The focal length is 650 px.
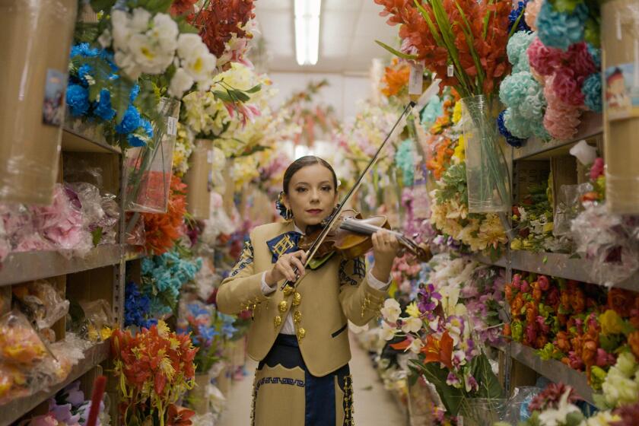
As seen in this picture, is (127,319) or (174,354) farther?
(127,319)

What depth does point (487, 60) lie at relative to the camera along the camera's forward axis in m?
2.21

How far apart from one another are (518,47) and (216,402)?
3.17 m

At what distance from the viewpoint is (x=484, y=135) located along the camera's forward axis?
227 cm

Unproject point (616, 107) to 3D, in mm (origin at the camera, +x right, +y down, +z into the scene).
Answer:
(574, -204, 1263)

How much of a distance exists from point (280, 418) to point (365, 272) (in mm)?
584

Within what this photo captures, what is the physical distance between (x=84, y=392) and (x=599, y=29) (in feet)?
6.25

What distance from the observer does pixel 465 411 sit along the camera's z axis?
218 centimetres

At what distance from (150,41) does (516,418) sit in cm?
150

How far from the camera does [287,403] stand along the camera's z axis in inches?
87.7

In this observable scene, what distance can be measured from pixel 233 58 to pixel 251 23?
0.91 feet

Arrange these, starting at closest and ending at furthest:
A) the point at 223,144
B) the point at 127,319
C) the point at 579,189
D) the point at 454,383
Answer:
the point at 579,189 → the point at 454,383 → the point at 127,319 → the point at 223,144

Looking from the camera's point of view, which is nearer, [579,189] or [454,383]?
[579,189]

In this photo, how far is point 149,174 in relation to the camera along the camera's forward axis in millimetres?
2428

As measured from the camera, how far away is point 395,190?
4812 millimetres

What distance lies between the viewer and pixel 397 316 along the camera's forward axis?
240 cm

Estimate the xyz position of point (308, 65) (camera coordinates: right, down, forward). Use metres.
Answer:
(-0.16, -2.10, 9.26)

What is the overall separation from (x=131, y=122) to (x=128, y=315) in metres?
1.01

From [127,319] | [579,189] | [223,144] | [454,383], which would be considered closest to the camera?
[579,189]

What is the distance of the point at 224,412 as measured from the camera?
454 cm

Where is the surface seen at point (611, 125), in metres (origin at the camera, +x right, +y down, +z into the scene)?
(0.58, -0.17, 1.29)

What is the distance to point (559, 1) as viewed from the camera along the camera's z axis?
4.17 ft

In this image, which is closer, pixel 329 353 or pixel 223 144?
pixel 329 353
